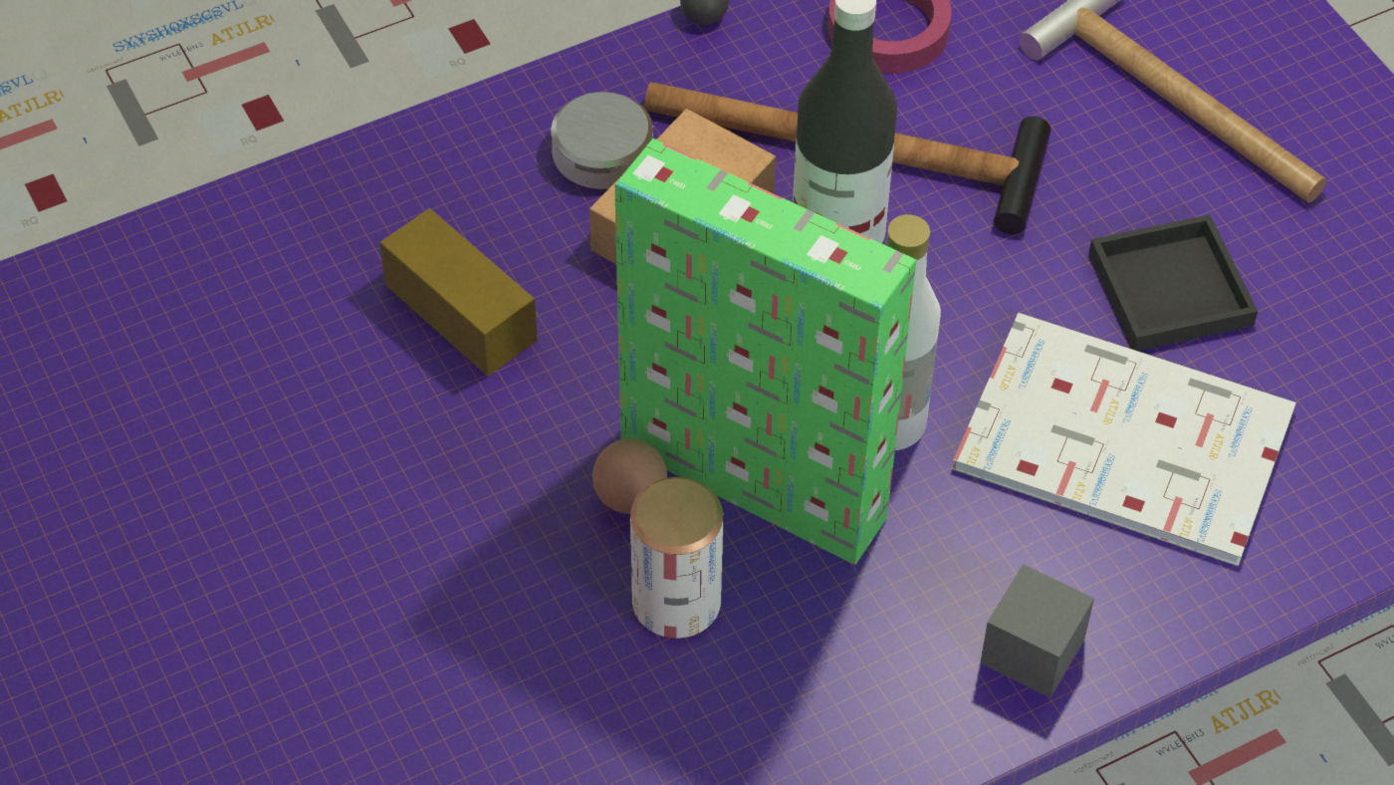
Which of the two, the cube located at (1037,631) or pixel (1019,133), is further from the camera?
pixel (1019,133)
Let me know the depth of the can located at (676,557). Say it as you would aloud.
six feet
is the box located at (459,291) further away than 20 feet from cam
nope
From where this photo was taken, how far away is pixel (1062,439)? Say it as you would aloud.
seven feet
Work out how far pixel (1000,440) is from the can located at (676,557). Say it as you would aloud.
one foot
